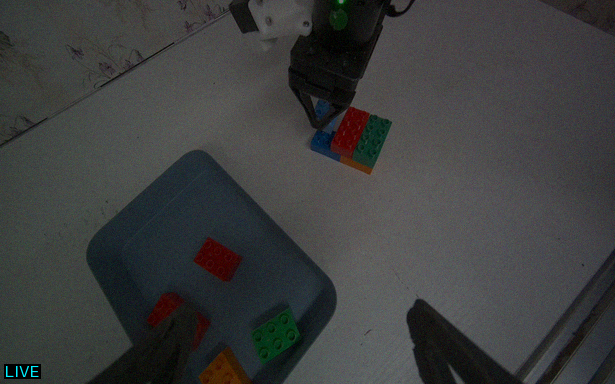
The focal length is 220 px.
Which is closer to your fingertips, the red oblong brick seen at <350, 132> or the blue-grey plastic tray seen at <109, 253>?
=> The red oblong brick.
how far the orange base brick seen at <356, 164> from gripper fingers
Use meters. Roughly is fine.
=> 0.24 m.
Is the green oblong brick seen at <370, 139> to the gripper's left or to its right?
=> Right.
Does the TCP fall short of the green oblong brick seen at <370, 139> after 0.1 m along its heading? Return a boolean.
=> True
